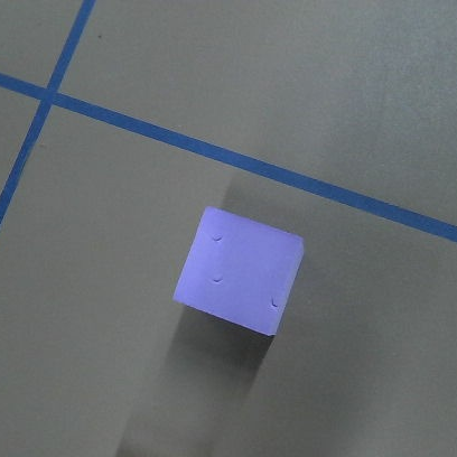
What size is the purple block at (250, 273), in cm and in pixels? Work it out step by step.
Actual span ≈ 6.3 cm
Edges: (189, 252), (291, 288)
Span in pixels = sqrt((291 - 189)^2 + (288 - 252)^2) = 108 px
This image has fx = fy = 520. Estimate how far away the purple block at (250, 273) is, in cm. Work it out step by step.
Distance = focal length * actual span / span in pixels = 520 * 6.3 / 108 = 30.3 cm
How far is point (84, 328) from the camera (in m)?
0.376
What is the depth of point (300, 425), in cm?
34.4
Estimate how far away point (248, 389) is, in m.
0.352
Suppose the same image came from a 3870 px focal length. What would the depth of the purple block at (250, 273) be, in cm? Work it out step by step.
Distance = focal length * actual span / span in pixels = 3870 * 6.3 / 108 = 225.8 cm
